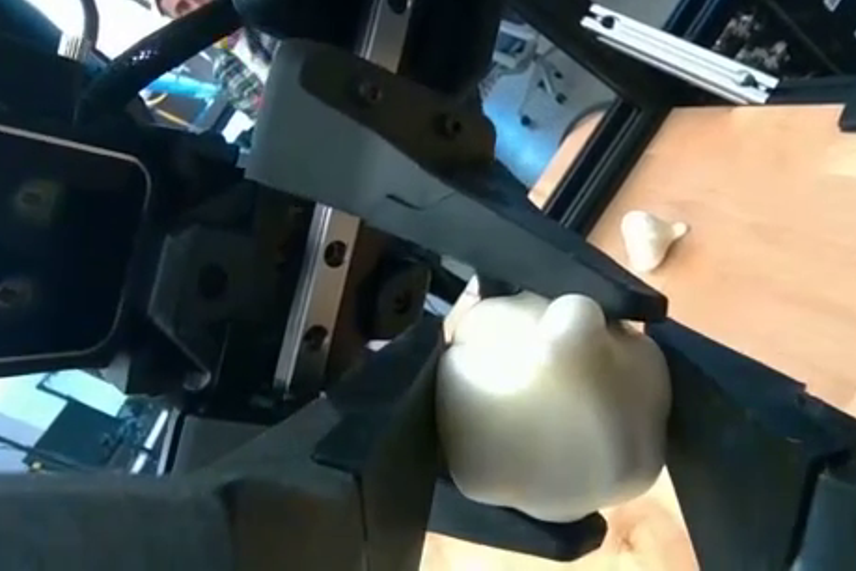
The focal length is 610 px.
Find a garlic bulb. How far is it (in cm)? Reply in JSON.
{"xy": [552, 374], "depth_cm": 8.1}
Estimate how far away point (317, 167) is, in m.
0.115
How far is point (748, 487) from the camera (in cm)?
7.3
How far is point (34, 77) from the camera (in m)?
0.132
